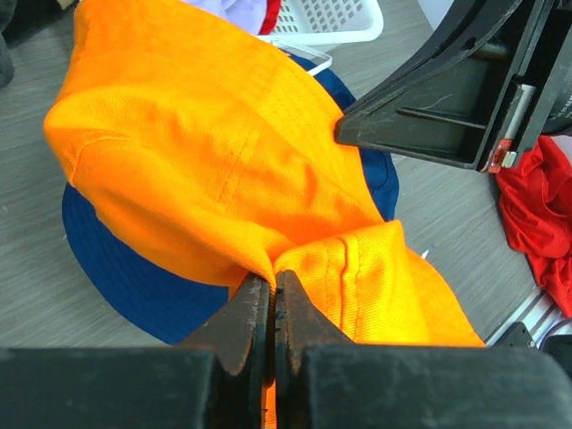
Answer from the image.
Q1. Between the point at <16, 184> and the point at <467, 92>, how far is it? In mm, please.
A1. approx 380 mm

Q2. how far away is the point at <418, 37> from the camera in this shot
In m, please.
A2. About 0.740 m.

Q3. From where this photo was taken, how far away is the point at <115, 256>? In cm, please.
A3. The depth is 28.6 cm.

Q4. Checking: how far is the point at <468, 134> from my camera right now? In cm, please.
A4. 24.6 cm or so.

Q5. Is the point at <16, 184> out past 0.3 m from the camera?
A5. Yes.

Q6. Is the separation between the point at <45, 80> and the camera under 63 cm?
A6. Yes.

